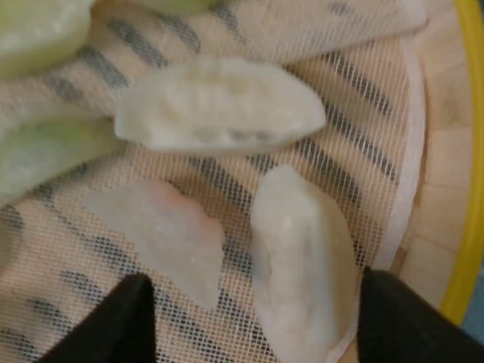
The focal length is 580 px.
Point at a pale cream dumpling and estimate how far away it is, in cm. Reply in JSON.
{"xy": [144, 209], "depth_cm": 18.3}
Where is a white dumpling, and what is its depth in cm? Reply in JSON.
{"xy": [215, 106], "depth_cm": 17.7}
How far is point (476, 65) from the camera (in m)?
0.160
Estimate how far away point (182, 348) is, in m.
0.186
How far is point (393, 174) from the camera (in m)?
0.194
